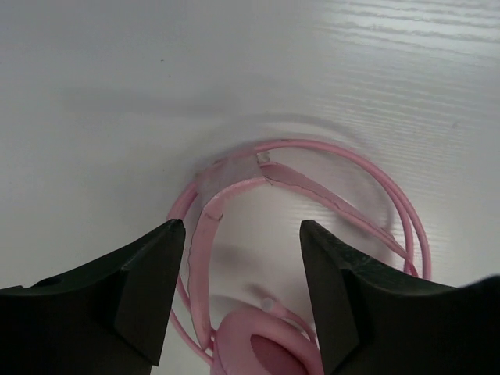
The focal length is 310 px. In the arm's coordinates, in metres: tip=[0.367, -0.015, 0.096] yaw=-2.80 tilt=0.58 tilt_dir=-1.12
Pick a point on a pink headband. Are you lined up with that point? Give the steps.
Pink headband: at (275, 173)
Going straight down, the gripper lands at: (248, 196)
Gap right in the picture ≈ 0.017 m
Gap up in the picture ≈ 0.009 m
Picture right, in the arm's axes = (cos(yaw), sin(yaw)) = (cos(-2.80), sin(-2.80)) = (-0.942, -0.335)
Picture up, in the arm's axes = (-sin(yaw), cos(yaw)) = (0.335, -0.942)
Move = gap right × picture right + gap up × picture up = 0.017 × (-0.942, -0.335) + 0.009 × (0.335, -0.942) = (-0.013, -0.014) m
Goal = tip + move = (0.367, -0.015) + (-0.013, -0.014) = (0.354, -0.029) m
Distance to move = √((-0.013)² + (-0.014)²) = 0.019 m
Lined up (within 0.02 m)? 0.019 < 0.02, so yes
